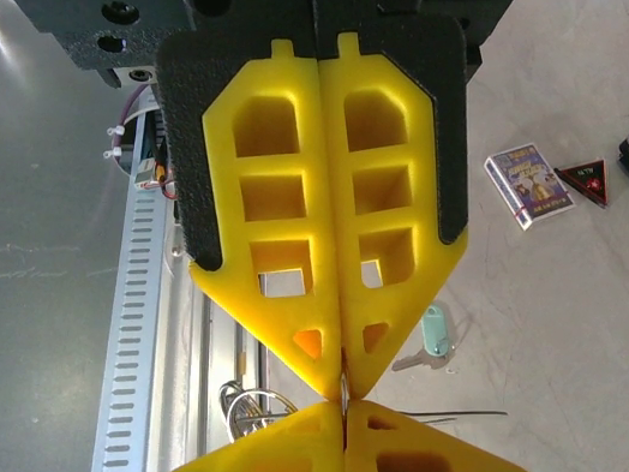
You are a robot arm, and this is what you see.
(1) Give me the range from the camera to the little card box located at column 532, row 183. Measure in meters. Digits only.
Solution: 0.488
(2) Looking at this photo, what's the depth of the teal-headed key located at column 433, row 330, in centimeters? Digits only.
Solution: 42.9
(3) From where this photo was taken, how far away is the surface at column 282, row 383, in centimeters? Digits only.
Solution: 40.6
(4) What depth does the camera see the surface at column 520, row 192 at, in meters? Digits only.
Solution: 0.483
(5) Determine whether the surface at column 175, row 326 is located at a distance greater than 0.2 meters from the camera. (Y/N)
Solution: Y.
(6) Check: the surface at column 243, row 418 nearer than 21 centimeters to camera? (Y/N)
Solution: N.
